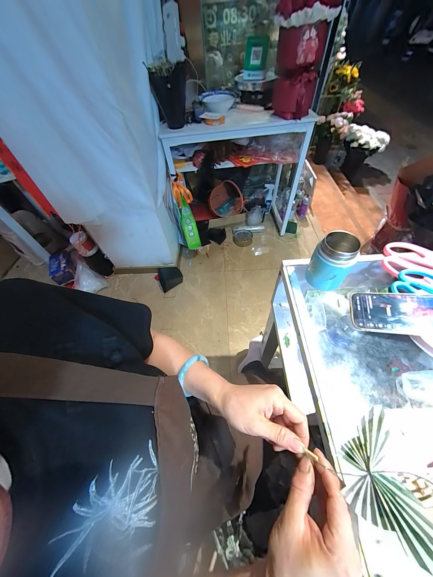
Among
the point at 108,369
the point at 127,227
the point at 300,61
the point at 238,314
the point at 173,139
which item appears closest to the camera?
the point at 108,369

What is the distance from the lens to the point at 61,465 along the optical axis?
0.169 metres

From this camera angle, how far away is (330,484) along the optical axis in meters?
0.203

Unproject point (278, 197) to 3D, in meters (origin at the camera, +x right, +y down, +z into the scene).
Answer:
(0.517, -0.764, 1.728)

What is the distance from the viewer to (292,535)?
193mm

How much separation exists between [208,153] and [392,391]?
1.294 metres

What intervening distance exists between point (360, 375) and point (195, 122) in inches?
50.20

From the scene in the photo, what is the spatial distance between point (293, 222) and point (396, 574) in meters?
1.713

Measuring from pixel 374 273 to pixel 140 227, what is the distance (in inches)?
41.89

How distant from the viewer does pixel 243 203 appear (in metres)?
1.576

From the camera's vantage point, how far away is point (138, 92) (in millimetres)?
853

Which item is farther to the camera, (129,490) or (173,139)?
(173,139)

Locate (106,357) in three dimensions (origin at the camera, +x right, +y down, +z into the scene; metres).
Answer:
(-0.121, 0.075, 0.226)

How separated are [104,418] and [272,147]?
1430 mm

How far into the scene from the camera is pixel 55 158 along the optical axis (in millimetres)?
868

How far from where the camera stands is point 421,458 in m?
0.266

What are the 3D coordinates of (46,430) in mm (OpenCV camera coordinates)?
(-138, 115, 167)

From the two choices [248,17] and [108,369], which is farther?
[248,17]

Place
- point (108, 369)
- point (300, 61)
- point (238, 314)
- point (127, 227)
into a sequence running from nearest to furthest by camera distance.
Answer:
point (108, 369) → point (300, 61) → point (127, 227) → point (238, 314)

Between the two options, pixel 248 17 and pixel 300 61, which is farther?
pixel 248 17

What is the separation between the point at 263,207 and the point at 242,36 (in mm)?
976

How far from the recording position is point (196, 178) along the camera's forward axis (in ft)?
5.389

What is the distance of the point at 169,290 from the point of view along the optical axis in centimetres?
137.1
